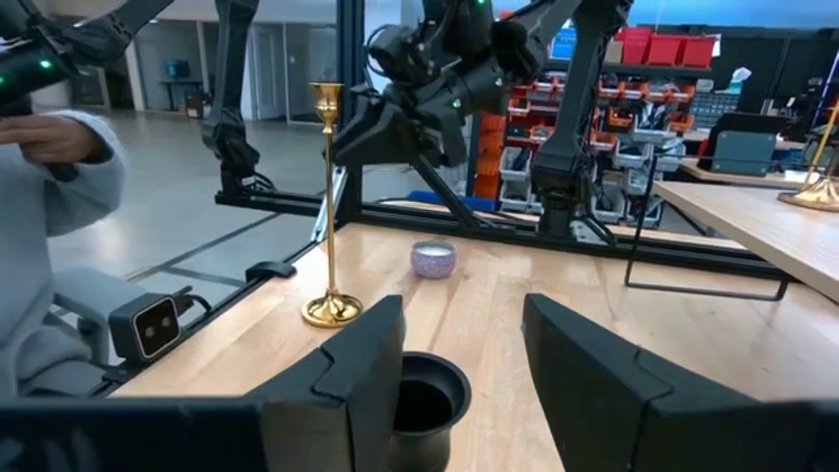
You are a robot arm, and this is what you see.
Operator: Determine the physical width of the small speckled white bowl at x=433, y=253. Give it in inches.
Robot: 2.3 inches
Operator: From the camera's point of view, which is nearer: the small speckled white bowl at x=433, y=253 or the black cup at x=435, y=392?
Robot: the black cup
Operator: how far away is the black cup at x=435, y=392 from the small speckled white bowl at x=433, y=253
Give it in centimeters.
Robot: 44.2 centimeters
